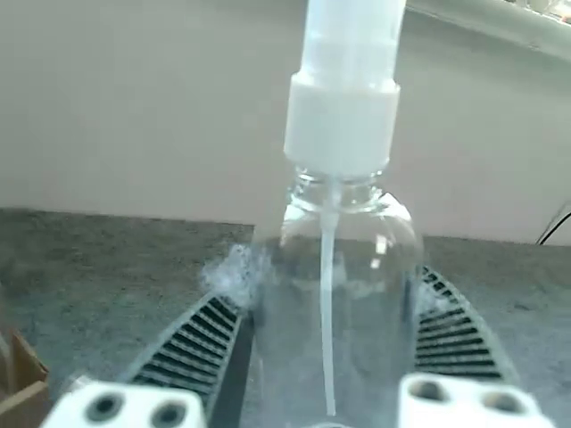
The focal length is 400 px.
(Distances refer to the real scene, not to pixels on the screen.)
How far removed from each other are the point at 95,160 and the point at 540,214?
1.860 feet

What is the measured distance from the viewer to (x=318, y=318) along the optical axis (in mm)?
88

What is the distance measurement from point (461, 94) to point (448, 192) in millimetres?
122

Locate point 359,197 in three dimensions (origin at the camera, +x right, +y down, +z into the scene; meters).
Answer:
(0.016, -0.003, 0.088)

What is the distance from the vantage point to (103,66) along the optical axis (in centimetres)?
32.2

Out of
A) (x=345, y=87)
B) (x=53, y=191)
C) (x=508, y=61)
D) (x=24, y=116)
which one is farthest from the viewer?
(x=508, y=61)

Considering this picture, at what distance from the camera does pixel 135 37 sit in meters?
0.317

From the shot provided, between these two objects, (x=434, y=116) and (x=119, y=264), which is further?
(x=434, y=116)

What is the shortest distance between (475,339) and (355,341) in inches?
1.01

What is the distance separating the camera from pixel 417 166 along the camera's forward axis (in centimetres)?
46.4

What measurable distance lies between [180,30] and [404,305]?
12.00 inches

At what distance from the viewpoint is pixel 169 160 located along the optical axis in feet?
1.232

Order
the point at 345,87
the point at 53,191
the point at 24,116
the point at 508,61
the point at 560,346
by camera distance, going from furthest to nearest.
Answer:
1. the point at 508,61
2. the point at 560,346
3. the point at 53,191
4. the point at 24,116
5. the point at 345,87

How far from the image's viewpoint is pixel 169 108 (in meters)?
0.352

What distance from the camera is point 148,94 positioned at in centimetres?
34.2

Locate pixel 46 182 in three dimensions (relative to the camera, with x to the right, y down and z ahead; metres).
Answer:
(-0.207, -0.027, 0.353)

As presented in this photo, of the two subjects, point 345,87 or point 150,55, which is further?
point 150,55

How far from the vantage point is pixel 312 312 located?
0.088 m

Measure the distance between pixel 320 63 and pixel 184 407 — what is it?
7.0 cm

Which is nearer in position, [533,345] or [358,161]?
[358,161]

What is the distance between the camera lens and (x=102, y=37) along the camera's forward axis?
1.020 ft

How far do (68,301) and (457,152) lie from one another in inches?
16.63

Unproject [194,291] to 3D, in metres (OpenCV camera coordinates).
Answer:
(-0.076, 0.066, 0.341)
